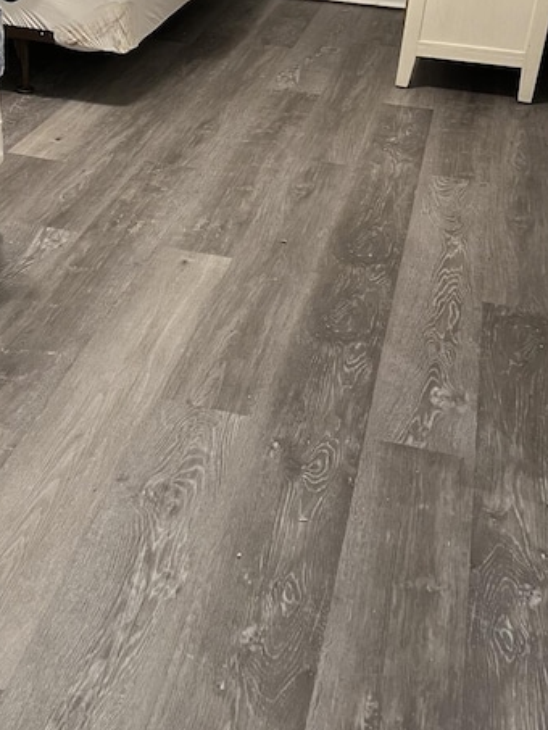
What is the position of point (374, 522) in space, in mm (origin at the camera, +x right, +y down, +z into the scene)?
(148, 233, 1554)

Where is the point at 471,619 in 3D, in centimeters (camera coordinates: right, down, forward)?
(26, 34, 142)

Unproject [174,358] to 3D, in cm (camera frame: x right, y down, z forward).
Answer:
(-18, -1, 187)

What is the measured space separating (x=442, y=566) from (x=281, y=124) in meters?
1.75

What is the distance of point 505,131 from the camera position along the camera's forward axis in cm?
303

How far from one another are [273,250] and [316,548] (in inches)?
36.6

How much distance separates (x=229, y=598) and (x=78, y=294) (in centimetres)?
85

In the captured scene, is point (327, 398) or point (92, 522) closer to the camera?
point (92, 522)

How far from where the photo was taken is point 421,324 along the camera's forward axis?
6.72 ft

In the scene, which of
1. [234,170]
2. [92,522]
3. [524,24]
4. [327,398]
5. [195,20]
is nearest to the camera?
[92,522]

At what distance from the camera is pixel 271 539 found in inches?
59.3

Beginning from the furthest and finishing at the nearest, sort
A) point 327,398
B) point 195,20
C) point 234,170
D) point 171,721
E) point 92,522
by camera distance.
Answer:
point 195,20, point 234,170, point 327,398, point 92,522, point 171,721

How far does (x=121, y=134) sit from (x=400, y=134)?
0.81 meters

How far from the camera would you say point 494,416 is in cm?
181

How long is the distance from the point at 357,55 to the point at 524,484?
2.28m

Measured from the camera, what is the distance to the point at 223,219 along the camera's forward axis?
237 cm

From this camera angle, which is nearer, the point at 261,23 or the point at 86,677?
the point at 86,677

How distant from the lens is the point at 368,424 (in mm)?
1758

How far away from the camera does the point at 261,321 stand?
6.58 feet

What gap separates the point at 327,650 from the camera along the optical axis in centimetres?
135

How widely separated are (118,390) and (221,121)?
1.38m

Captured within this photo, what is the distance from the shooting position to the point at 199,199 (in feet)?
8.08

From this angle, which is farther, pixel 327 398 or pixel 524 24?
pixel 524 24
